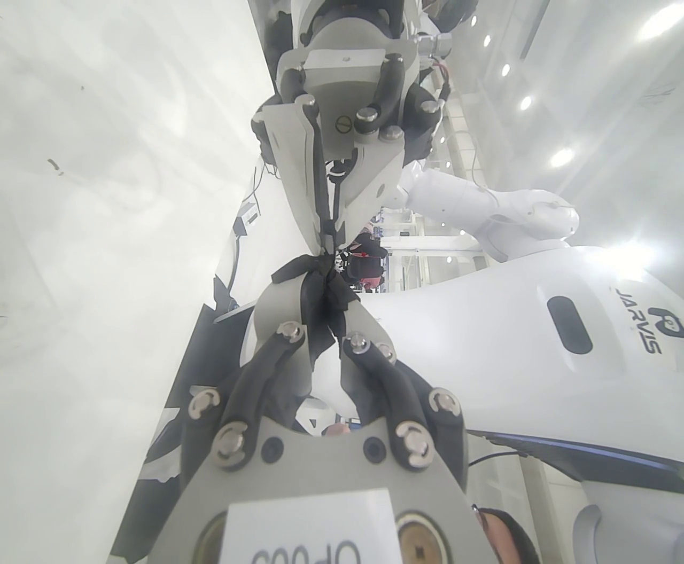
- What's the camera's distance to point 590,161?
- 347.7 cm
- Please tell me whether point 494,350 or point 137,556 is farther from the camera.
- Point 137,556
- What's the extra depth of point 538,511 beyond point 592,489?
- 322.3 cm
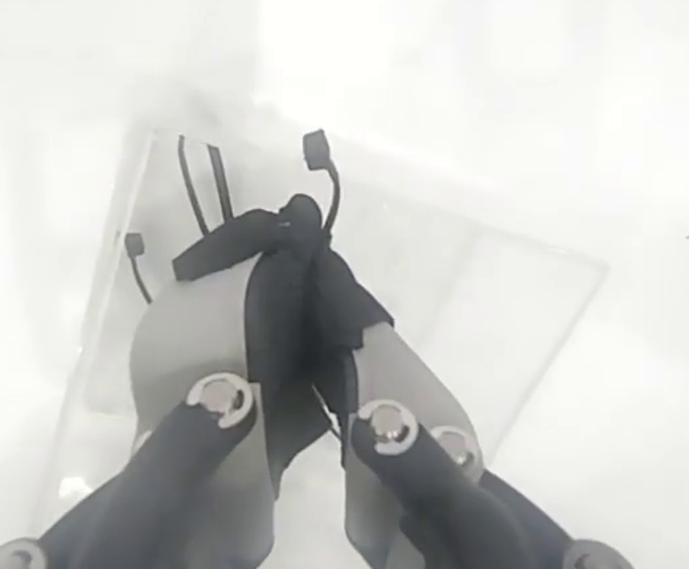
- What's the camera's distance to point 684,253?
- 17.7 cm
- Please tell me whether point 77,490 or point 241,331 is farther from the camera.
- Point 77,490
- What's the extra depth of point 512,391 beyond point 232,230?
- 6.7 cm
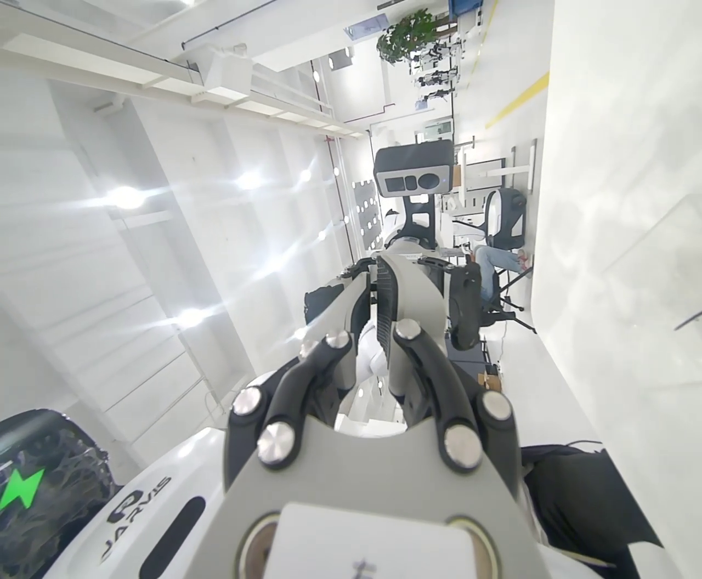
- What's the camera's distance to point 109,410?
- 300.3 cm
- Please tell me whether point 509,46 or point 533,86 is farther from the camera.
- Point 509,46
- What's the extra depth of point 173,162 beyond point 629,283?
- 349.2 cm
